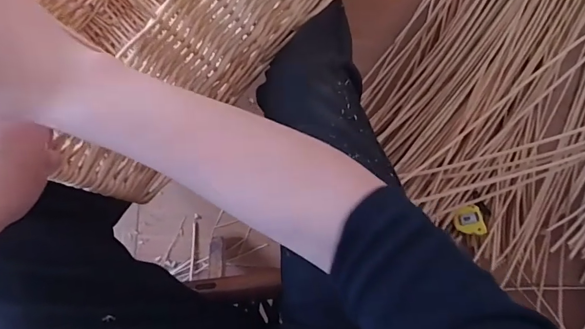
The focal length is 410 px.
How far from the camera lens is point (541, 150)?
0.763 m

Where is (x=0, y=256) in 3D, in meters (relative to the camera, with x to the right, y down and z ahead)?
(-0.261, 0.083, 0.387)

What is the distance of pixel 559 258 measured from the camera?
76.0cm

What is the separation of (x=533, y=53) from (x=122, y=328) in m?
0.785

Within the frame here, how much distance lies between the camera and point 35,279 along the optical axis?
1.282 feet

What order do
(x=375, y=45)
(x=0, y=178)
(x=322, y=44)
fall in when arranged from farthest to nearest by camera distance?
(x=375, y=45)
(x=322, y=44)
(x=0, y=178)

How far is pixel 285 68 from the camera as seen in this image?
44.0cm

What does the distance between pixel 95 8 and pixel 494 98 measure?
65.3 cm

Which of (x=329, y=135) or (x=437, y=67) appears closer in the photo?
(x=329, y=135)

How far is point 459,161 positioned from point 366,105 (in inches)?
7.92

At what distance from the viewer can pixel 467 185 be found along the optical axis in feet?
2.433

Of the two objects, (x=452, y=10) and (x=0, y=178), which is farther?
(x=452, y=10)

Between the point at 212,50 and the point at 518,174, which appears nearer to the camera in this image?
the point at 212,50

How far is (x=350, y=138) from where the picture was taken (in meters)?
0.436

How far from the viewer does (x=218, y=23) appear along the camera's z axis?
430 millimetres

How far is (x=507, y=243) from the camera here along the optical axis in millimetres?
748

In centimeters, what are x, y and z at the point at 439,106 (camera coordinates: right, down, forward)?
(26.1, -10.2, 70.9)

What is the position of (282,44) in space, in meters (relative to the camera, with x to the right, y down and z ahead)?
(-0.011, -0.145, 0.509)

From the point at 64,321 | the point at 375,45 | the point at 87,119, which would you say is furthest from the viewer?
the point at 375,45

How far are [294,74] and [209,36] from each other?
0.094 metres

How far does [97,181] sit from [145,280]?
0.120 meters

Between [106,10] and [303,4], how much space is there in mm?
312

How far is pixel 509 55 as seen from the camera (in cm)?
68.6
